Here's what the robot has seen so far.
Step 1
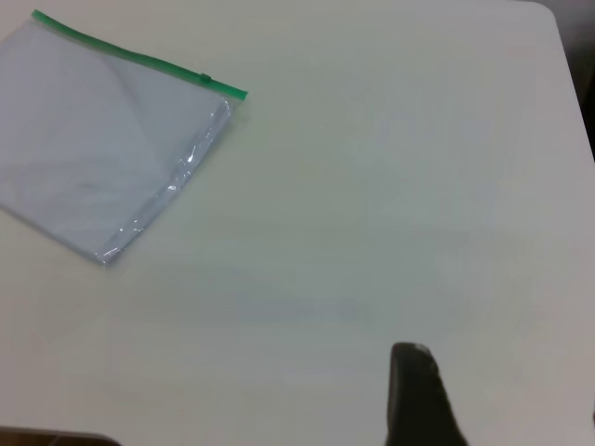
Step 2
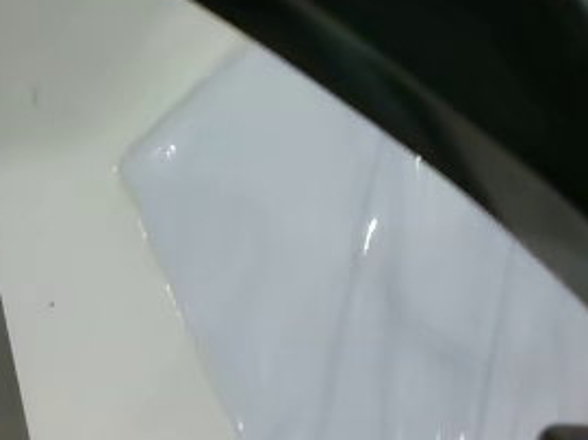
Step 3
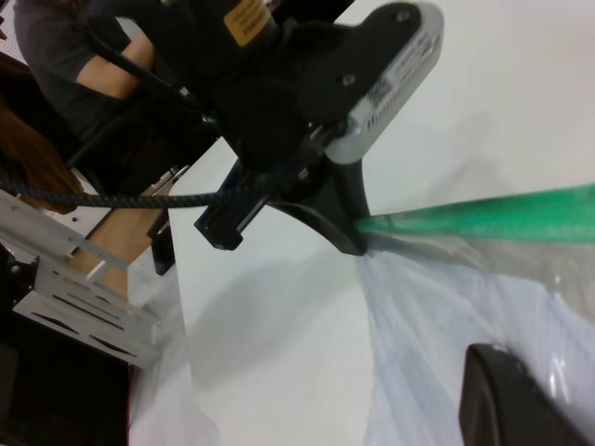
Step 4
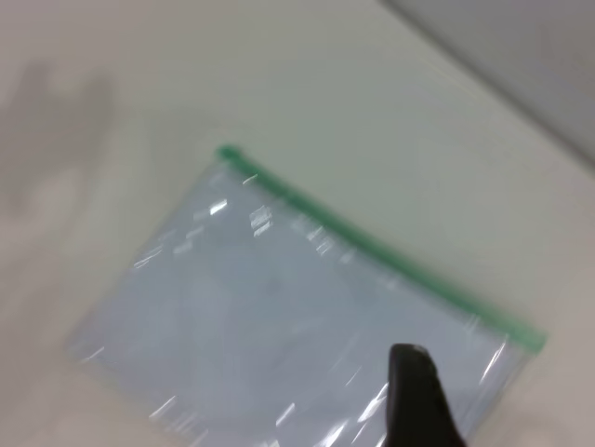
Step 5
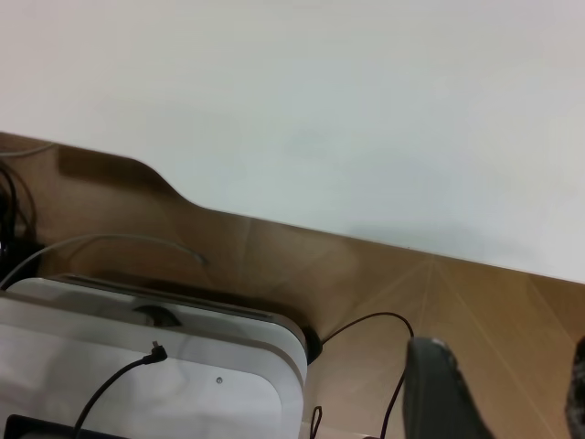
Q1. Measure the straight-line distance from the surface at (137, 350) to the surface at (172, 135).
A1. 0.506 metres

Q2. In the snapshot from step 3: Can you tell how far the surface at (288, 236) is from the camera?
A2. 0.547 metres

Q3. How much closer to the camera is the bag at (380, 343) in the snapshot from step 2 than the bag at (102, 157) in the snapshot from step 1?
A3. 0.246 metres

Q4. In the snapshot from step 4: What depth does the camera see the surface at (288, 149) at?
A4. 0.487 metres

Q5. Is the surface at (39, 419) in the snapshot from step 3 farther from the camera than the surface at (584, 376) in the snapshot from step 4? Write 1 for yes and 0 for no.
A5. 1

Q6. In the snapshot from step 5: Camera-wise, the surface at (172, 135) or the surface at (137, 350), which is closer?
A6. The surface at (172, 135)

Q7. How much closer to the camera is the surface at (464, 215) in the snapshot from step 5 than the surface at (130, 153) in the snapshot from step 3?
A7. 1.695 metres

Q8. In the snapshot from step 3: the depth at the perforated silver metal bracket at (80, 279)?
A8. 1.256 metres

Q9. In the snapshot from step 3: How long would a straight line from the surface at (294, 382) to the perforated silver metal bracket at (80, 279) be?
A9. 0.940 metres

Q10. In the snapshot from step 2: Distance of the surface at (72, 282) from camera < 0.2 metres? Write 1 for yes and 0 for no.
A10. 0

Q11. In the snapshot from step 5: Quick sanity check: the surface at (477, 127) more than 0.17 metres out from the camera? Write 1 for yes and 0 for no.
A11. 1

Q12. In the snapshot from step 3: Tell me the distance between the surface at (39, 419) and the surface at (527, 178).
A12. 1.003 metres

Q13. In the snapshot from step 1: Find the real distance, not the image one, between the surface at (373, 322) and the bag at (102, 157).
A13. 0.301 metres

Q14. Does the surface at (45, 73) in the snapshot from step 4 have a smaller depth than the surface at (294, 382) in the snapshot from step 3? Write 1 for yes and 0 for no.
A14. 0

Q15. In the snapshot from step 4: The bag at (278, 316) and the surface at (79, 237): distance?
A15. 0.189 metres

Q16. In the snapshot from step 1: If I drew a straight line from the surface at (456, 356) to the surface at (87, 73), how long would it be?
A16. 0.465 metres

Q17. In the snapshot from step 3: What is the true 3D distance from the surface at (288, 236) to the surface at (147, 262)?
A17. 1.022 metres

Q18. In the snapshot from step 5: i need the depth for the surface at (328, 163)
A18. 0.388 metres

